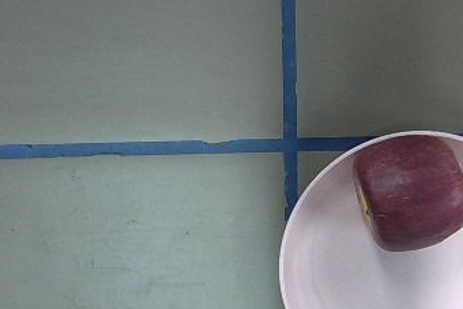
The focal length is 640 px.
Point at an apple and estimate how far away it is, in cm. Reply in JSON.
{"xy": [411, 195], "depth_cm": 39.5}
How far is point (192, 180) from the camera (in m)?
0.470
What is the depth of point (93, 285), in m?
0.485
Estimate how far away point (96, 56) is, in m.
0.450
